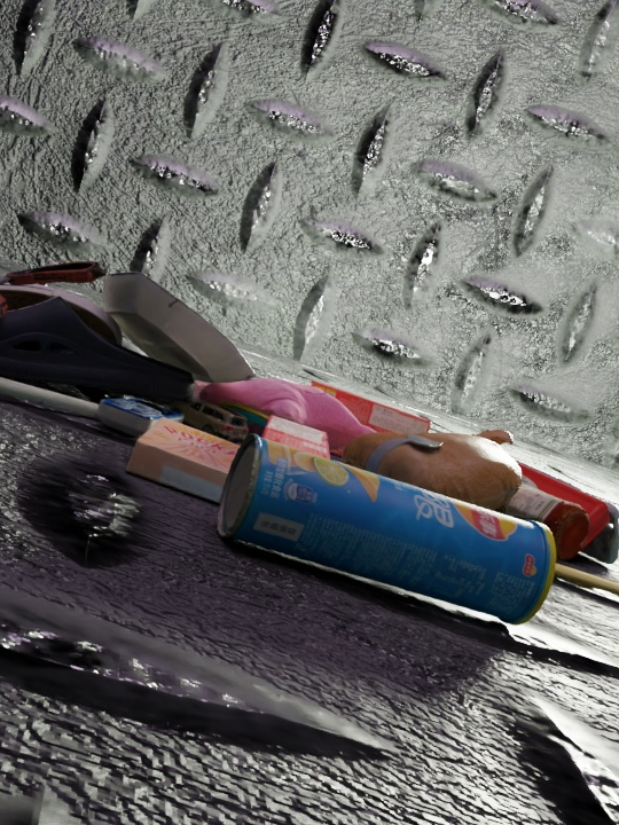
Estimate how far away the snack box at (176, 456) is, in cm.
83.3
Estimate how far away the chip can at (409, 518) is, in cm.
68.6
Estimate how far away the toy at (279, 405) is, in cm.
115.4
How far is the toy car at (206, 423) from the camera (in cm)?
105.5
